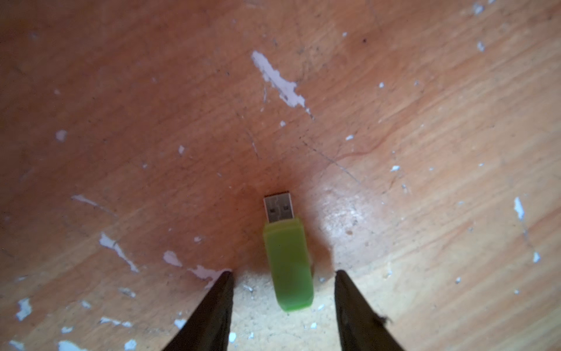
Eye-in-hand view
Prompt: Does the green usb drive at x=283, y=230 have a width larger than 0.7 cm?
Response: yes

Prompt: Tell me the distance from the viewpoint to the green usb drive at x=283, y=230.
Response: 85 mm

